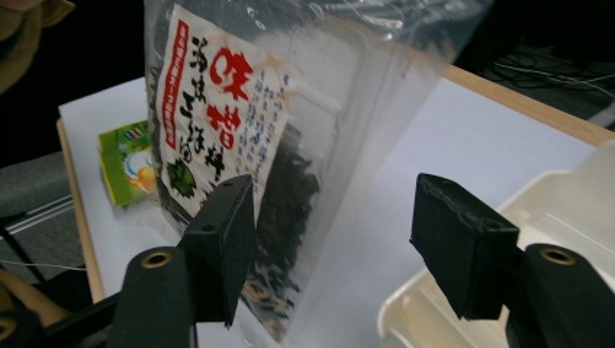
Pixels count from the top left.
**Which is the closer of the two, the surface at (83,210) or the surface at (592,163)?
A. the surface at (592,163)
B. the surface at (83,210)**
A

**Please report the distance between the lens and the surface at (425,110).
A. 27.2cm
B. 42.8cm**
B

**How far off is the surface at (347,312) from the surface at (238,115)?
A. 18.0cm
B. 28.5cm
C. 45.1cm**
A

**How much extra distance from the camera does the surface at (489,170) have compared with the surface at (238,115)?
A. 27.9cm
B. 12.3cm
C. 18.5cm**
C

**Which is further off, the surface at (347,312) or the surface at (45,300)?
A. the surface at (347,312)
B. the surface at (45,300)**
B

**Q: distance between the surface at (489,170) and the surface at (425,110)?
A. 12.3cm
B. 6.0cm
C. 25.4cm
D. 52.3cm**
A

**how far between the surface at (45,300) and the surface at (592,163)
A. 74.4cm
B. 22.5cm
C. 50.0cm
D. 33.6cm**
C

